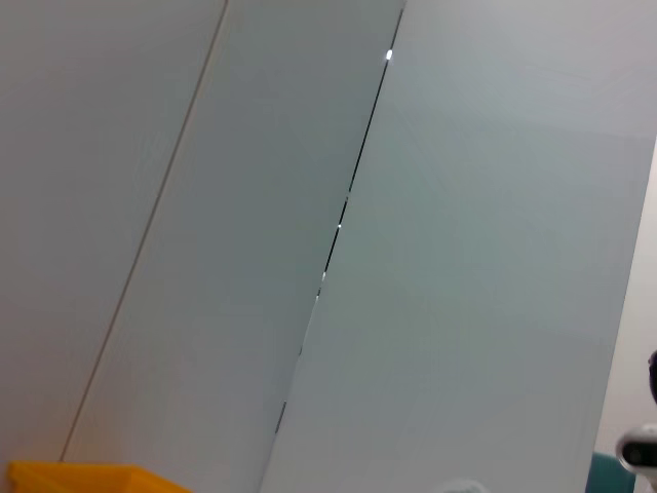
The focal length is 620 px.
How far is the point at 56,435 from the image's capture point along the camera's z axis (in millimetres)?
504

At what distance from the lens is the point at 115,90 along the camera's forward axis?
49.2cm

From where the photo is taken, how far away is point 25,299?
453 mm

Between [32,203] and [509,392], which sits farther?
[509,392]

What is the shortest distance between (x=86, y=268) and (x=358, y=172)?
504 millimetres

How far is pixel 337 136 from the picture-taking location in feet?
2.811

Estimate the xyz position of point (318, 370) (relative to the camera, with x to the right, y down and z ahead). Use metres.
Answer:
(-0.004, 0.168, 0.867)

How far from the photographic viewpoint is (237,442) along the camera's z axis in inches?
30.36

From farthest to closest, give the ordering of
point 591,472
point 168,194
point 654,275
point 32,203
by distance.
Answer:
point 654,275 > point 591,472 > point 168,194 > point 32,203

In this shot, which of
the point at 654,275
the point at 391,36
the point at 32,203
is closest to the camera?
the point at 32,203

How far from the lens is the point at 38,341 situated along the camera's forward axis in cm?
47.0

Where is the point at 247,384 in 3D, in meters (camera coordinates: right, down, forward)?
(-0.090, 0.166, 0.768)

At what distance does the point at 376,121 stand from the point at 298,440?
470 mm

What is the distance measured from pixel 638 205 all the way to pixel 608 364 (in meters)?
0.199

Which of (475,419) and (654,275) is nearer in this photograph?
(475,419)

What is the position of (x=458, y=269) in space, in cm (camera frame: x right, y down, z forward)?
(18.3, 2.7, 83.5)

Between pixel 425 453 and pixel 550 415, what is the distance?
0.522 feet

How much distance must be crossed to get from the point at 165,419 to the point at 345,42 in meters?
0.520

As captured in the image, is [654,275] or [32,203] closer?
[32,203]

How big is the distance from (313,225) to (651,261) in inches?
78.82

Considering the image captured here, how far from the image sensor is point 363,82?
90.0 cm

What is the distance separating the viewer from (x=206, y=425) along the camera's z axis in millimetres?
700

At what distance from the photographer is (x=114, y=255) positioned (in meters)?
0.524
